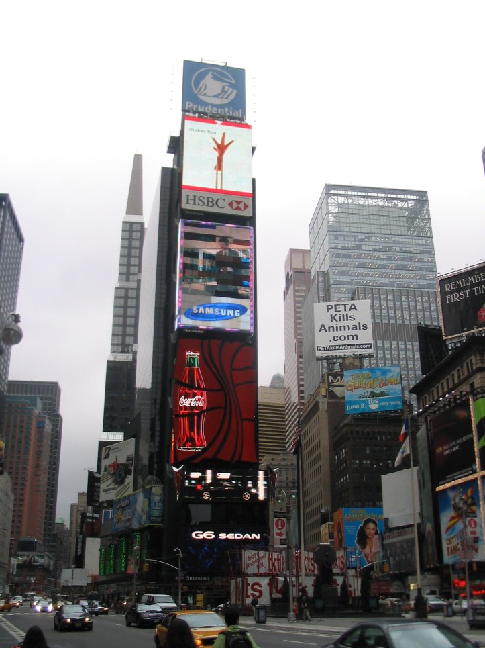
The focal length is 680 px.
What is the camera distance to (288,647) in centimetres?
2330

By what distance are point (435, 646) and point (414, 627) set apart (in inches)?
21.8

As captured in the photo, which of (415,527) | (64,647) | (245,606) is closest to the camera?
(64,647)

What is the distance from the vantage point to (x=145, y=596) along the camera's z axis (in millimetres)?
41645

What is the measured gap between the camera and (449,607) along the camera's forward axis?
42946mm

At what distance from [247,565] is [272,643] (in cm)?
4223

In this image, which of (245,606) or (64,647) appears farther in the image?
(245,606)

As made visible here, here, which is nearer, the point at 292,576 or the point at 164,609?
the point at 164,609

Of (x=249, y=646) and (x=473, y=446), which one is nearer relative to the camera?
(x=249, y=646)

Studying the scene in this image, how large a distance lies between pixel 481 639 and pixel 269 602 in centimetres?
3706

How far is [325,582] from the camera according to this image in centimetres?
6816

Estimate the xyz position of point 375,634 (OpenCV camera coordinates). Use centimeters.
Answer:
(223, 520, 1136)

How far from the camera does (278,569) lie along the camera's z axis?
65.7 meters

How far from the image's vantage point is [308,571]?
60484 mm

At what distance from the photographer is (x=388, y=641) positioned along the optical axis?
35.5 feet

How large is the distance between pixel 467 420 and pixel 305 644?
2336 inches

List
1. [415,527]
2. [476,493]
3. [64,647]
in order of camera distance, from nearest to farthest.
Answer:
[64,647] < [415,527] < [476,493]

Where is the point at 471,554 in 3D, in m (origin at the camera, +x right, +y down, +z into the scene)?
(16.66, 16.72, 49.27)

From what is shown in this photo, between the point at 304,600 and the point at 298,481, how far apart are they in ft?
29.7

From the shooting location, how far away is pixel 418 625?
36.8ft

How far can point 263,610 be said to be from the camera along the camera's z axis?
4108cm

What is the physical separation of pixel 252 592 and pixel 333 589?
7.63 metres

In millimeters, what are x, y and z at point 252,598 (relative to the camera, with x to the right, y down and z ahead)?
(827, 22502, 55743)
